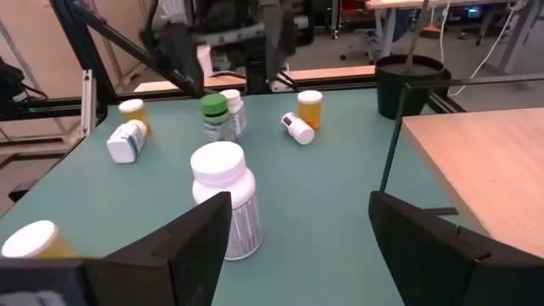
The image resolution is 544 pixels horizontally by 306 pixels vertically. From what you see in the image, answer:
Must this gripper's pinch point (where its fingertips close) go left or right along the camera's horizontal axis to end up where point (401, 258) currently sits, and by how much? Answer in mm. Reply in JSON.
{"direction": "right", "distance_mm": 29}

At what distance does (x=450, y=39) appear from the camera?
11.171ft

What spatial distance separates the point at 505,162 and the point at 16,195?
637mm

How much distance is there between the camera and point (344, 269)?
301 mm

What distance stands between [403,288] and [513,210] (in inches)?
5.40

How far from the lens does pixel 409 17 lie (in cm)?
255.2

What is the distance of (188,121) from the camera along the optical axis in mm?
576

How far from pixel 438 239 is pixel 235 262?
0.929 feet

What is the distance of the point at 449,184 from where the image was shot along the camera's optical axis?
0.191 meters

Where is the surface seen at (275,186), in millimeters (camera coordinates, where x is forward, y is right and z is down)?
(409, 3, 48)

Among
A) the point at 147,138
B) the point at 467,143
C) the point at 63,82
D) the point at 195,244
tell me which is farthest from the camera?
the point at 63,82

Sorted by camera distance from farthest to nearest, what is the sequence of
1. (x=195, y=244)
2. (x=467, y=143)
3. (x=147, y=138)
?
(x=147, y=138), (x=467, y=143), (x=195, y=244)

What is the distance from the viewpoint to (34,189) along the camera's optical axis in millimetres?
439

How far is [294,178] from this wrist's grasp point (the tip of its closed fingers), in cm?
31.2

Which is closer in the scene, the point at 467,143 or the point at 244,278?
the point at 467,143

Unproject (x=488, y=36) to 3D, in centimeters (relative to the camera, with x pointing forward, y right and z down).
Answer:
(329.9, 260.5, -143.2)

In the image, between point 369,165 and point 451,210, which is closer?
point 451,210

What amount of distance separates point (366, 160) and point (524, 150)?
23.7 cm

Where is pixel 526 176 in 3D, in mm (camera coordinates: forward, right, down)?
(190, 176, 16)

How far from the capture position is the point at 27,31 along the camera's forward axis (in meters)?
1.787

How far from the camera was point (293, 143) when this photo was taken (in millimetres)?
495

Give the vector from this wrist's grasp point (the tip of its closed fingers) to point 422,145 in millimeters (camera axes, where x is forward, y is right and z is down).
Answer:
(116, 113, -25)

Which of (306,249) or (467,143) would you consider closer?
(467,143)

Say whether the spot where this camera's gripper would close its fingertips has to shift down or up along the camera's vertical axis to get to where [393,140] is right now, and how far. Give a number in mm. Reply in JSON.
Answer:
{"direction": "up", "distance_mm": 32}

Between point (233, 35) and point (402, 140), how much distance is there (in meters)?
0.345

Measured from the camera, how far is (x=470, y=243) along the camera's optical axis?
0.063 m

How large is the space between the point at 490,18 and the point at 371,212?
4209 mm
